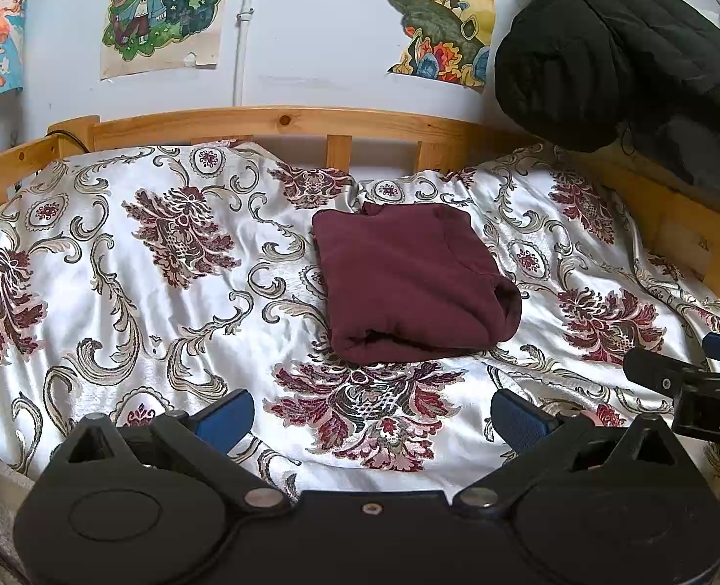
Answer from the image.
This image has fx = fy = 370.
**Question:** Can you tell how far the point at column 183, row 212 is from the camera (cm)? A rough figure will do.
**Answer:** 45 centimeters

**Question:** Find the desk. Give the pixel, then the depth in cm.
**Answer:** Desk not visible

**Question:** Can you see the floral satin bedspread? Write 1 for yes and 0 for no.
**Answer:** 1

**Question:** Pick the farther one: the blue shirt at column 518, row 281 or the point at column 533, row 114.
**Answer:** Blue shirt not visible

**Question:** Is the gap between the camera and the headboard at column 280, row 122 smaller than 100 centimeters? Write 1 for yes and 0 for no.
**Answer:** 1

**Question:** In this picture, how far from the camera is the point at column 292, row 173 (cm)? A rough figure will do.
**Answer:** 64 centimeters

